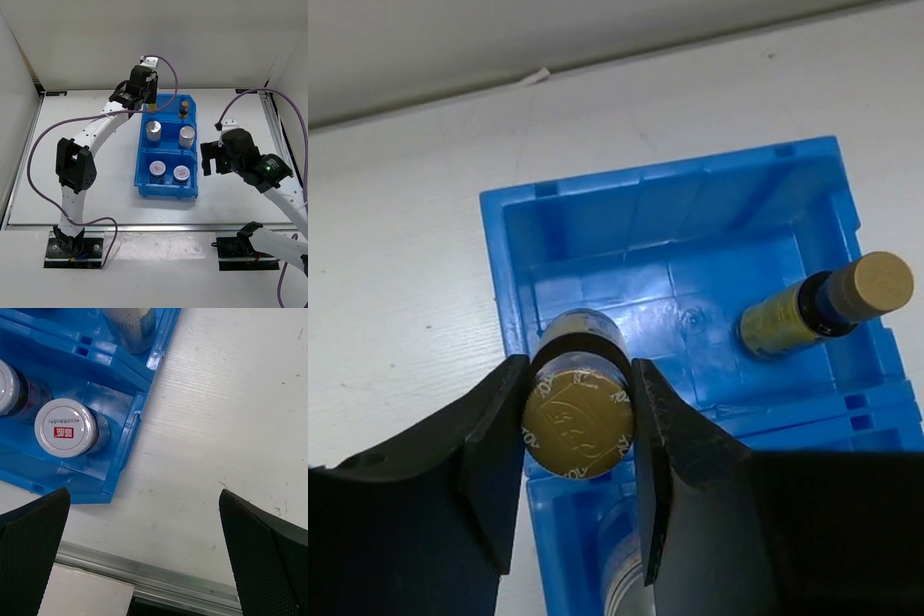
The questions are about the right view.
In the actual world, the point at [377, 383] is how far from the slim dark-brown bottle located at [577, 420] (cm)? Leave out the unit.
28.6

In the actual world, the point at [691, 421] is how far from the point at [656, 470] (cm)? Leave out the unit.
1.9

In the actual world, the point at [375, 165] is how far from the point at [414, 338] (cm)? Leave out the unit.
14.2

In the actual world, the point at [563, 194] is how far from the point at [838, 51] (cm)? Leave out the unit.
31.3

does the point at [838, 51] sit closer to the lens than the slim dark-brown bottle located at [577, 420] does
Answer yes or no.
No

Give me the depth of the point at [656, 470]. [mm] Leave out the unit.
78

